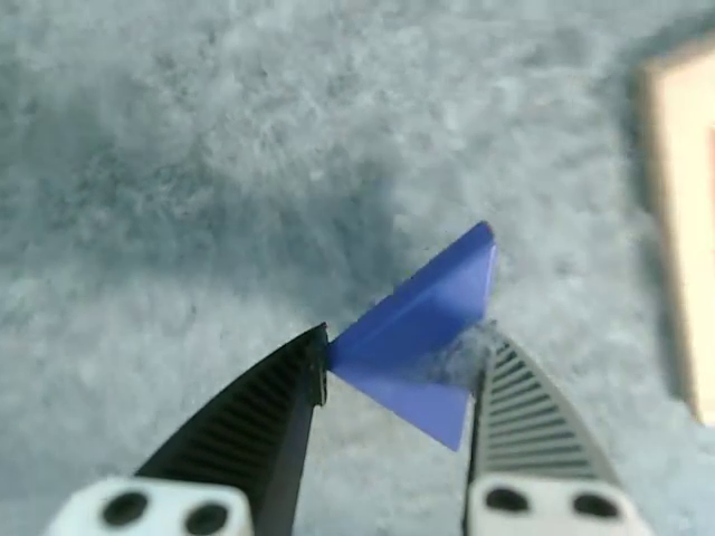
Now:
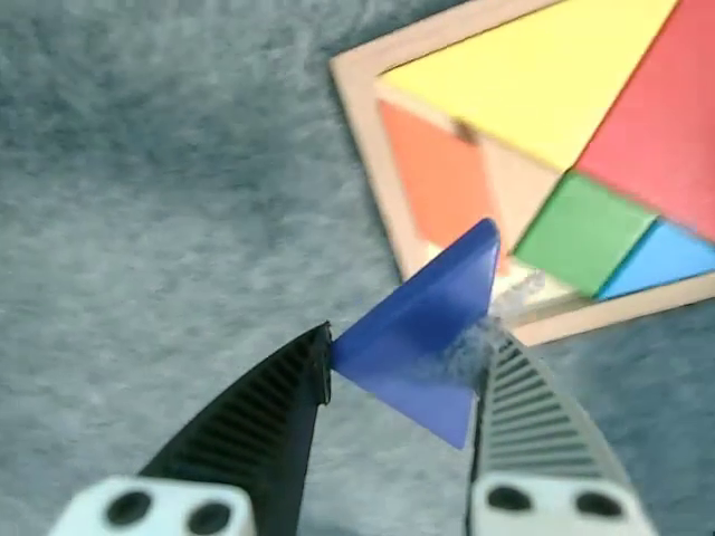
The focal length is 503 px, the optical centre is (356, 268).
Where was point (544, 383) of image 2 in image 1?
on the gripper
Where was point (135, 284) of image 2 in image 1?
hidden
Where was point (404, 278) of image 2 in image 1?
[687, 340]
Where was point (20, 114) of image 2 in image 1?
[150, 195]
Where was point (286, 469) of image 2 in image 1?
on the gripper
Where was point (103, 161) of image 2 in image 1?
[273, 242]
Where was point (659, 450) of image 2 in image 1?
out of view
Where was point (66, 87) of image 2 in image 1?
[218, 153]
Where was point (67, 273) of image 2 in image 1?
[226, 374]
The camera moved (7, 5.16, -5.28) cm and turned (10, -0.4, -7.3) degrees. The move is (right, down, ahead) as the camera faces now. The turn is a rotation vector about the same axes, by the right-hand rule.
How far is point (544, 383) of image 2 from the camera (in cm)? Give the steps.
Same point in image 1: it moves with the camera, so can't triangulate
Depth ≈ 9.9 cm
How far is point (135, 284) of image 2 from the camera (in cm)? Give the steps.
Same point in image 1: hidden, so can't triangulate
Depth ≈ 20.1 cm
